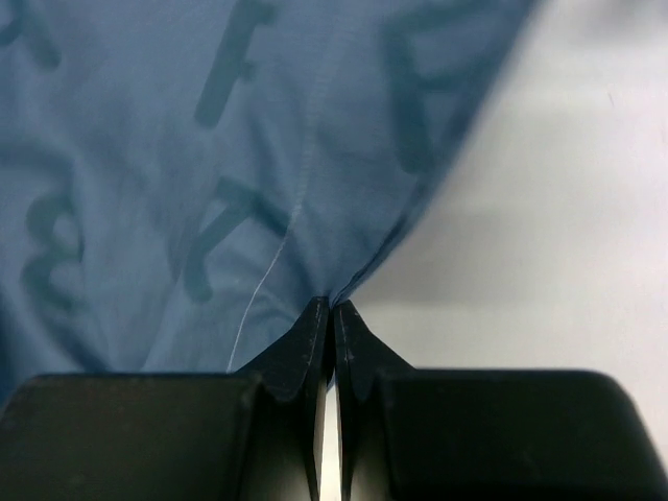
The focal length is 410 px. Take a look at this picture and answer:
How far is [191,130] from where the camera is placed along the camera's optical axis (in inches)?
6.94

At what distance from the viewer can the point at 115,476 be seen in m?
0.029

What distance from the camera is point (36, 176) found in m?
0.183

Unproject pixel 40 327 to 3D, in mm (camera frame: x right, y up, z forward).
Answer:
(-138, -37, 193)

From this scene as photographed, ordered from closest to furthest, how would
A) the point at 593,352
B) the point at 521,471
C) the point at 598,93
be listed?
the point at 521,471
the point at 598,93
the point at 593,352

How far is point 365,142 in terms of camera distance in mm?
173

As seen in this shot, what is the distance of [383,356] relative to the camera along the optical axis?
0.089 meters

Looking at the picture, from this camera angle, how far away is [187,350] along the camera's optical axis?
19.0cm

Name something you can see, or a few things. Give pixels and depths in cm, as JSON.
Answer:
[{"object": "dinner table", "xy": [543, 209], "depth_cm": 17.8}, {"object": "cloth mat", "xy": [209, 157], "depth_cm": 17.7}]

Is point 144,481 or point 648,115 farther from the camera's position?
point 648,115

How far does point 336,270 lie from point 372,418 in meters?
0.142

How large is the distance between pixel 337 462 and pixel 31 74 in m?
0.205

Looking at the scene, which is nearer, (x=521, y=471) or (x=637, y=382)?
(x=521, y=471)

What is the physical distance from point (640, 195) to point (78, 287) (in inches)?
10.05

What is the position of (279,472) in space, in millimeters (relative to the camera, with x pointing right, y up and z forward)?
(-6, -28, 51)

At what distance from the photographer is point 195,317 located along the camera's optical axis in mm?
187

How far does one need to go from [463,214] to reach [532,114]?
0.049m

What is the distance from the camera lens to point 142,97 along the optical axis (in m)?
0.176
